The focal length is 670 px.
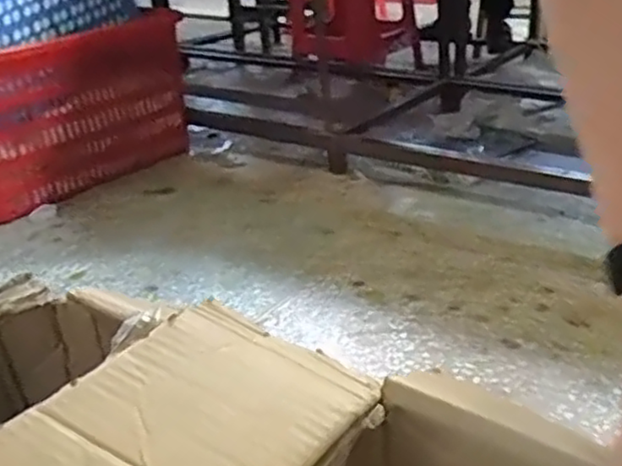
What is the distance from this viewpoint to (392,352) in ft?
3.219

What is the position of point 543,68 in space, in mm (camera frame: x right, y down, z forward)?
(759, -525, 2145)

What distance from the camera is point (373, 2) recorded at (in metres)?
2.137

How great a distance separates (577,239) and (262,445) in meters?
1.120

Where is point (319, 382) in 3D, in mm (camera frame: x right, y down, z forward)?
(7, 92, 407)

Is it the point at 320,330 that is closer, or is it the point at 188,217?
the point at 320,330

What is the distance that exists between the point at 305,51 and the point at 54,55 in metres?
0.816

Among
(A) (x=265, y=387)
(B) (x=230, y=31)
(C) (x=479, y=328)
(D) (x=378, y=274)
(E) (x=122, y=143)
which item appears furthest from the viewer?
(B) (x=230, y=31)

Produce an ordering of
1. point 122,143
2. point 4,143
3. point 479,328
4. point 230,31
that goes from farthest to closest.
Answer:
point 230,31
point 122,143
point 4,143
point 479,328

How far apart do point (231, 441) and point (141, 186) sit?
1351 millimetres

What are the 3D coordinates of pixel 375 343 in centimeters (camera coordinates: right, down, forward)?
(10.2, 16.9, 100.6)

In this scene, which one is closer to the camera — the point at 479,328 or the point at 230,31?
the point at 479,328

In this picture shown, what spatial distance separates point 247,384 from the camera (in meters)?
0.406

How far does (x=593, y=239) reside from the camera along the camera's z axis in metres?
1.309

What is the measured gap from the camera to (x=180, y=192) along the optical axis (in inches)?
63.28

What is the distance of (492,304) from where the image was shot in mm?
1064

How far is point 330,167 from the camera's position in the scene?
5.306 feet

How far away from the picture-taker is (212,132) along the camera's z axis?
6.170 feet

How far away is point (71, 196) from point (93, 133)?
14.7 cm

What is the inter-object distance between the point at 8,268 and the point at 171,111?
583 millimetres

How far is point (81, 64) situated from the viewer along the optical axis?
5.174ft

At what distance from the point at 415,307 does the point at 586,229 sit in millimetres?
473

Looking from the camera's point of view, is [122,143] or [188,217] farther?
[122,143]
